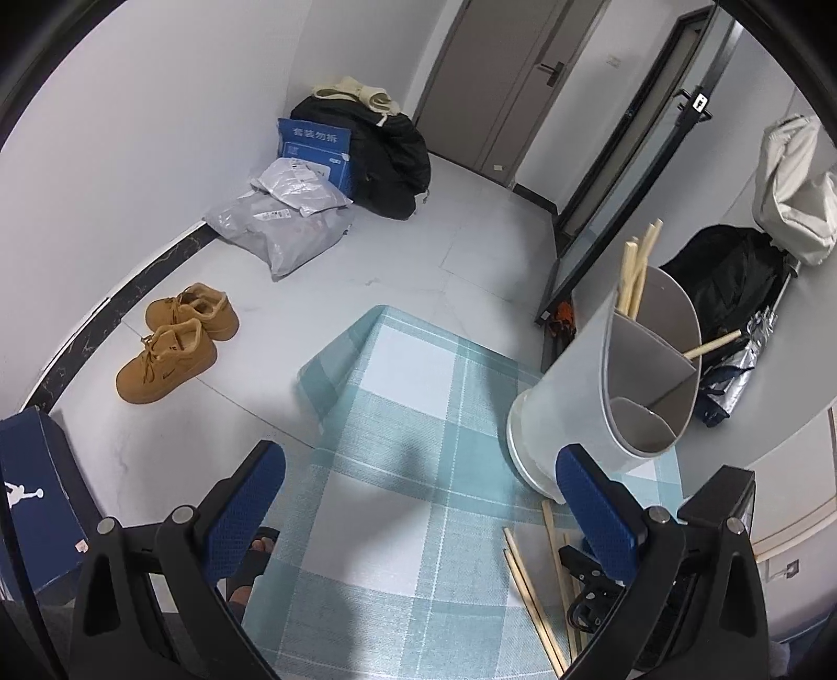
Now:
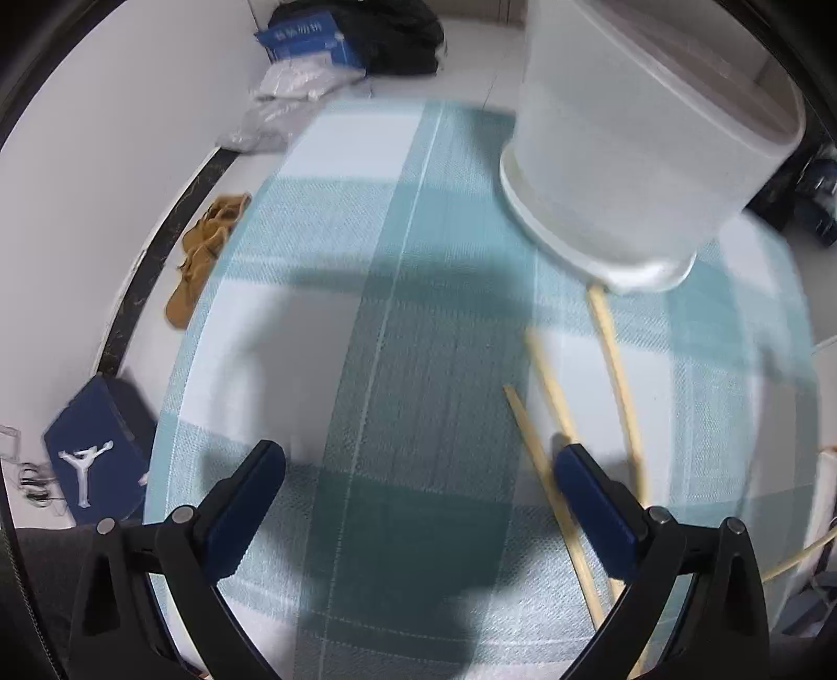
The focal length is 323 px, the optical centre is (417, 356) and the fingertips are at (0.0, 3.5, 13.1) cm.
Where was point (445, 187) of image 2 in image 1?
[473, 427]
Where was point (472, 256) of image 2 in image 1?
[487, 480]
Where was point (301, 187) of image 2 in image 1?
[379, 403]
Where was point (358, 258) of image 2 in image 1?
[426, 476]
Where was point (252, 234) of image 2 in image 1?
[349, 438]
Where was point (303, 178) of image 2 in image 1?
[379, 395]
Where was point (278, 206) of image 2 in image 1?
[364, 415]
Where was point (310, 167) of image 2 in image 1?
[382, 385]
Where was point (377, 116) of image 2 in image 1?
[426, 344]
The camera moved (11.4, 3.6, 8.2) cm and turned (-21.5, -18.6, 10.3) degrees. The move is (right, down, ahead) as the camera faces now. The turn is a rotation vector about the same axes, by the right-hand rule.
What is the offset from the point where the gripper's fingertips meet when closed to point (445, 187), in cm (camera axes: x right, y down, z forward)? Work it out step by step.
In image 1: (473, 427)
Lens distortion: noticeable, but triangulation still works here
Without the rotation = (473, 427) rotated by (21.5, 18.6, -10.3) degrees = (594, 282)
Shift in x = 594 − 445 = 149 px
Pixels from centre = 594 − 417 = 177 px
Depth = (focal length × move right − pixels from centre × move ahead) ÷ shift = (323 × 11.4 − 177 × 8.2) ÷ 149 = (3682.2 − 1451.4) ÷ 149 = 2230.8 ÷ 149 = 15.0 cm
Right of the camera ≈ 1.5 cm
Down from the camera ≈ -8.7 cm
From the fingertips = (right, down, depth) − fingertips = (1.5, -8.7, 15.0) − (0.0, 3.5, 13.1) = (1.5, -12.2, 1.9) cm
If I closed now, would that point be between the fingertips? no
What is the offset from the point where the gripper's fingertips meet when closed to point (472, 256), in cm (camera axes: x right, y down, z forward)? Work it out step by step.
In image 1: (487, 480)
Lens distortion: small
Without the rotation = (487, 480) rotated by (21.5, 18.6, -10.3) degrees = (614, 335)
Shift in x = 614 − 472 = 142 px
Pixels from centre = 614 − 417 = 197 px
Depth = (focal length × move right − pixels from centre × move ahead) ÷ shift = (323 × 11.4 − 197 × 8.2) ÷ 142 = (3682.2 − 1615.4) ÷ 142 = 2066.8 ÷ 142 = 14.6 cm
Right of the camera ≈ 2.6 cm
Down from the camera ≈ -4.7 cm
From the fingertips = (right, down, depth) − fingertips = (2.6, -4.7, 14.6) − (0.0, 3.5, 13.1) = (2.6, -8.2, 1.5) cm
If I closed now, would that point be between the fingertips? no
